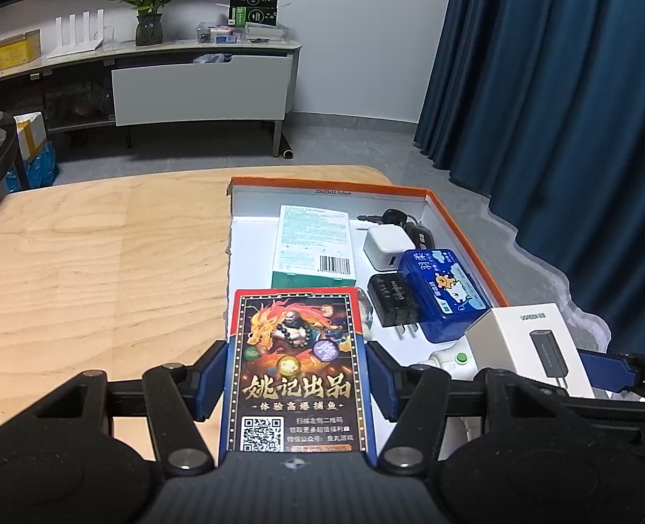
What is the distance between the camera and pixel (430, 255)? ~0.341m
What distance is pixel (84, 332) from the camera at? ~0.251m
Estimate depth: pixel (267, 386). ~0.132m
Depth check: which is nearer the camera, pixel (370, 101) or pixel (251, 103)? pixel (251, 103)
